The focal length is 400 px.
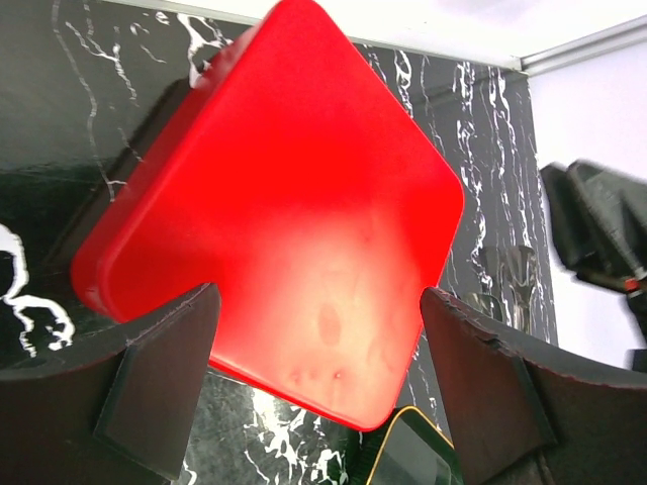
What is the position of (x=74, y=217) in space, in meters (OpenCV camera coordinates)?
(-0.120, -0.014, 0.187)

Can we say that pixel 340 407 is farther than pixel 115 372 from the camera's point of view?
Yes

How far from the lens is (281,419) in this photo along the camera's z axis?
10.60 inches

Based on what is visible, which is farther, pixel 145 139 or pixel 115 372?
pixel 145 139

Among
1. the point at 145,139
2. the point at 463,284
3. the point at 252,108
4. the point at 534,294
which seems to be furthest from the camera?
the point at 534,294

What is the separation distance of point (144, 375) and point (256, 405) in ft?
0.62

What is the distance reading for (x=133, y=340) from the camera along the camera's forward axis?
87mm

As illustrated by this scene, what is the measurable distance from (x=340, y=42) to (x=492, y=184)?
385 millimetres

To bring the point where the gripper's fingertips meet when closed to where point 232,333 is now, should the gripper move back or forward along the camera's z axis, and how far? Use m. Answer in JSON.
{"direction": "forward", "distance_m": 0.024}

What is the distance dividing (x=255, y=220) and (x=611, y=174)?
22.2 cm

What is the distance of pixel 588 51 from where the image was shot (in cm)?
61.0

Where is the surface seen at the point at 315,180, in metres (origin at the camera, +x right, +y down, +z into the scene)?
(-0.005, -0.034, 0.203)

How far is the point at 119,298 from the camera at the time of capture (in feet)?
0.48

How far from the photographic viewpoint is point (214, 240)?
0.557 feet

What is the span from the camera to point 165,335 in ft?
0.31

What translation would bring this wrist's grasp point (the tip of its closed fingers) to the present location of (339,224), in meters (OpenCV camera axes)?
(0.010, -0.031, 0.065)

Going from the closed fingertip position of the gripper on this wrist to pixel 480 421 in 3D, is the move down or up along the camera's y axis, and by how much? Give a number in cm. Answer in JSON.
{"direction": "down", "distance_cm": 2.6}

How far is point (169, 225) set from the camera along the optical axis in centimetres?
15.8

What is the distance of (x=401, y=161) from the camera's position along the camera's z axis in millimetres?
245

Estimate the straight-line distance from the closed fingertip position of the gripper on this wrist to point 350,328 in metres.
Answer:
0.08

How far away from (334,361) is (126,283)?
113 mm

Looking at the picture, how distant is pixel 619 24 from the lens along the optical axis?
0.57 metres

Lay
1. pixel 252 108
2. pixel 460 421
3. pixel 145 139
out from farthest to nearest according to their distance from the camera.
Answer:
pixel 145 139 > pixel 252 108 > pixel 460 421

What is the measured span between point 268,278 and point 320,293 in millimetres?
33

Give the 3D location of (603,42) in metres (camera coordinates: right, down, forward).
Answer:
(0.425, -0.311, 0.596)

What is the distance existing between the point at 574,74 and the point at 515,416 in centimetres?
74.0
